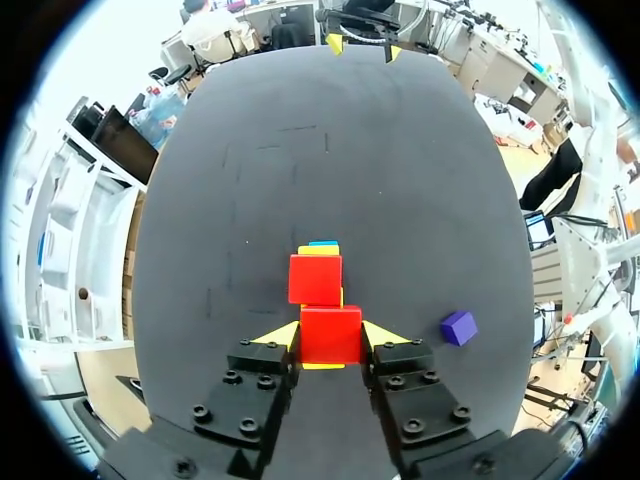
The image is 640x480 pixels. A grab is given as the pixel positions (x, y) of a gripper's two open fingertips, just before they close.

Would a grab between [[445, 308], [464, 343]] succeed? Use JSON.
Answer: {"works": true}

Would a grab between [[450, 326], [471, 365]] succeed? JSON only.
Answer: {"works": false, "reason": "finger_hits_object"}

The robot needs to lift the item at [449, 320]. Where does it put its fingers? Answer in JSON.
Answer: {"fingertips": [[439, 355], [471, 300]]}

